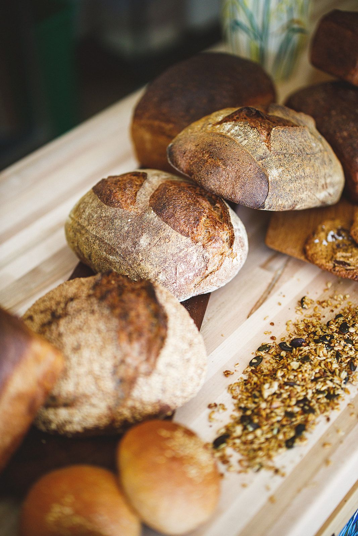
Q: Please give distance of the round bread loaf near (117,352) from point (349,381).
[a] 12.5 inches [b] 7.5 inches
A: [a]
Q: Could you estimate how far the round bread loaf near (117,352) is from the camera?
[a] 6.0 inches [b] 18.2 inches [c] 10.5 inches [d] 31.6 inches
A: [d]
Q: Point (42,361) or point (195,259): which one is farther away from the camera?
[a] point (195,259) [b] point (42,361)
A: [a]
